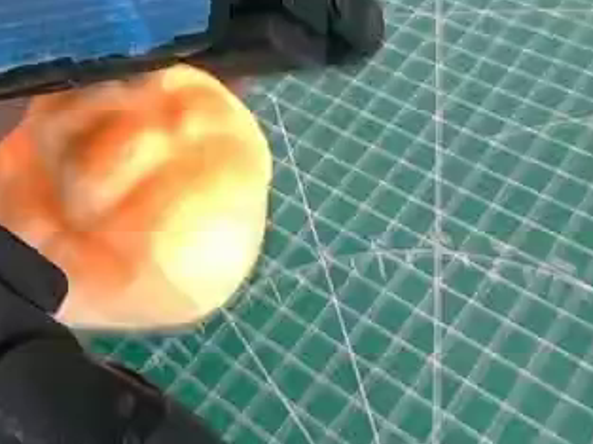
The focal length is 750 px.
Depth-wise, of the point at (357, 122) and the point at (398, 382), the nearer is the point at (398, 382).
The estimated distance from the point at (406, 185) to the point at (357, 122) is 28 mm.
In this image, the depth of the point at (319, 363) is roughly 192 mm.
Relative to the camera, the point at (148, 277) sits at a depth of 172 mm.
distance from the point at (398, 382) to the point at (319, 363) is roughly 20 mm
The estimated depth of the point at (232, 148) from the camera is 182 mm.
